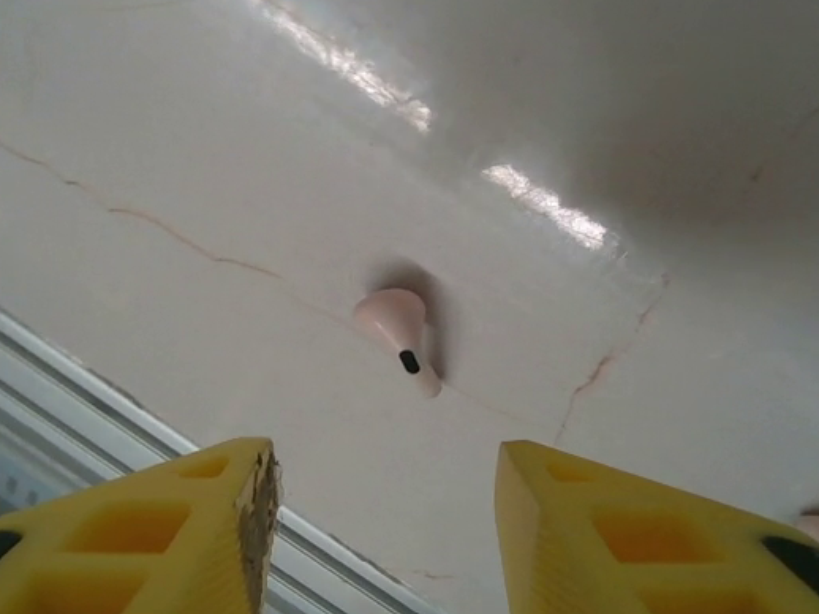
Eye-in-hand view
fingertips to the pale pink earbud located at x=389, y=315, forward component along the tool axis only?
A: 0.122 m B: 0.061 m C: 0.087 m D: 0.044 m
D
